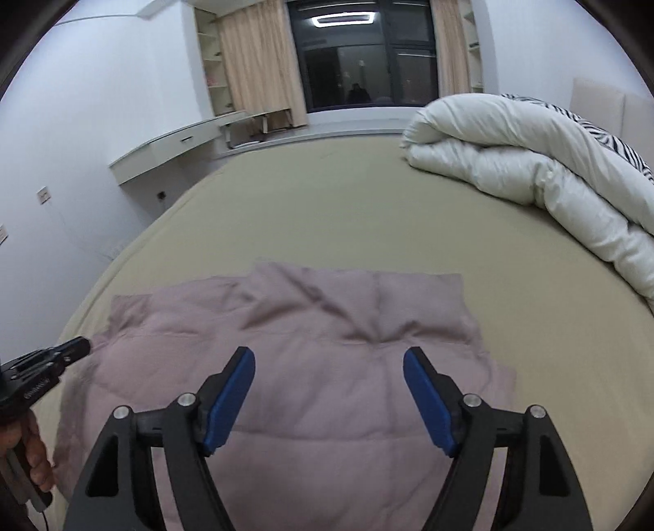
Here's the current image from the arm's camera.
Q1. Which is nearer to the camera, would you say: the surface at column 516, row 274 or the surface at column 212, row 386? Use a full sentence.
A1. Comparing the surface at column 516, row 274 with the surface at column 212, row 386, the nearer to the camera is the surface at column 212, row 386.

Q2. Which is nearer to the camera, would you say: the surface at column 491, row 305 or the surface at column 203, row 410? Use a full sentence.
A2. Comparing the surface at column 491, row 305 with the surface at column 203, row 410, the nearer to the camera is the surface at column 203, row 410.

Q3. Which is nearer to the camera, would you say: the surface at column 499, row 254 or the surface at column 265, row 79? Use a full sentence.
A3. Comparing the surface at column 499, row 254 with the surface at column 265, row 79, the nearer to the camera is the surface at column 499, row 254.

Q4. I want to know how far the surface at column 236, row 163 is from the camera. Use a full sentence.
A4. Seen from the camera, the surface at column 236, row 163 lies at a depth of 983 mm.

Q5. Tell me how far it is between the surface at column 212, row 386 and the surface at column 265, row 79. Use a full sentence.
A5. Between the surface at column 212, row 386 and the surface at column 265, row 79, the distance is 2573 mm.

